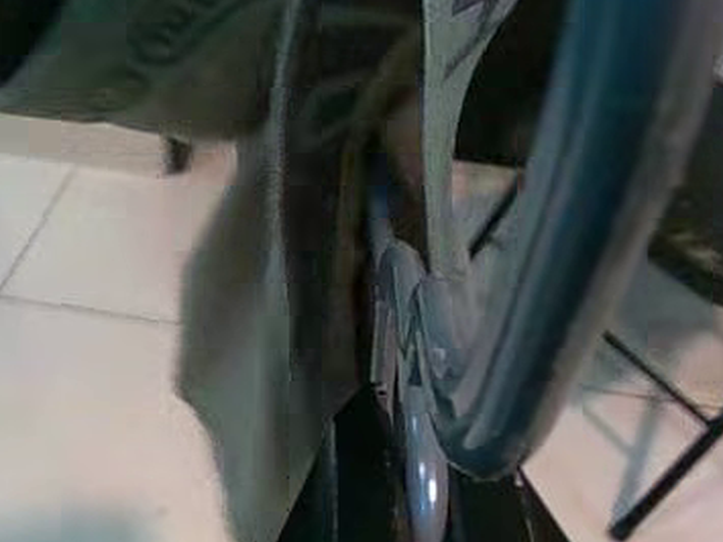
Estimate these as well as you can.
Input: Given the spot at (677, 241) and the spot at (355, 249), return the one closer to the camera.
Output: It's the spot at (355, 249).
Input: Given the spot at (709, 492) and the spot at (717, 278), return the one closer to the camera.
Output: It's the spot at (717, 278).
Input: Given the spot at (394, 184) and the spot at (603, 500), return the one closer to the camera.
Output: It's the spot at (394, 184).
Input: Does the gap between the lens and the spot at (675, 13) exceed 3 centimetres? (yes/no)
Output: yes
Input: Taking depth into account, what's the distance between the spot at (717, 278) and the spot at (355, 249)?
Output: I'd say 73 centimetres.
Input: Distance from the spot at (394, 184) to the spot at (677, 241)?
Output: I get 73 centimetres.
